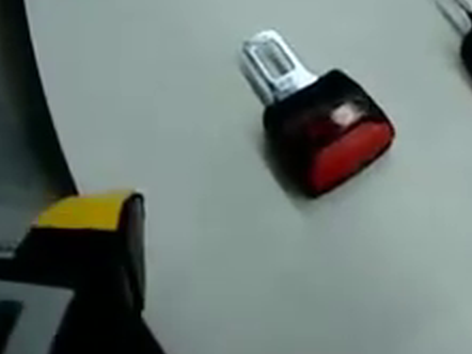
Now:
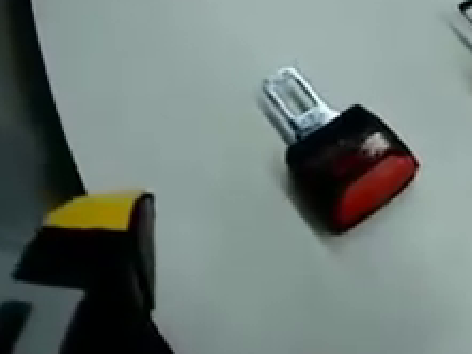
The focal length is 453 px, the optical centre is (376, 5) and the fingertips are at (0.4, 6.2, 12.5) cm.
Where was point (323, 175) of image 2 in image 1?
[299, 138]
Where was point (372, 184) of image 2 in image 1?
[347, 150]
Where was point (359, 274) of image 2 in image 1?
[334, 242]
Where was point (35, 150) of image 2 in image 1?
[14, 102]
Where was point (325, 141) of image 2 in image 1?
[302, 105]
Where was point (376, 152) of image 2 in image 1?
[352, 118]
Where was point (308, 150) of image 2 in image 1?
[285, 112]
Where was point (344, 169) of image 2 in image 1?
[319, 133]
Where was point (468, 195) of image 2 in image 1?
[445, 168]
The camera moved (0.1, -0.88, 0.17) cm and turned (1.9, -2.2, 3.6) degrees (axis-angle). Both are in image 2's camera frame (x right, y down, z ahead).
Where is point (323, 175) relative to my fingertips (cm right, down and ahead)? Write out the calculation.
Same point in image 1: (299, 138)
Lens distortion: too large to triangulate
Estimated depth ≈ 18.9 cm
Right of the camera ≈ -2.4 cm
Down from the camera ≈ 7.5 cm
From the fingertips = (right, down, depth) - fingertips = (-2.4, 7.5, 18.9) - (0.4, 6.2, 12.5) = (-2.8, 1.3, 6.4) cm
Between the fingers? no
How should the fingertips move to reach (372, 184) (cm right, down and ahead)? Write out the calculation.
Same point in image 1: (347, 150)
Lens distortion: too large to triangulate
Estimated depth ≈ 19.1 cm
Right of the camera ≈ -0.2 cm
Down from the camera ≈ 8.0 cm
From the fingertips = (right, down, depth) - fingertips = (-0.2, 8.0, 19.1) - (0.4, 6.2, 12.5) = (-0.6, 1.8, 6.6) cm
Between the fingers? no
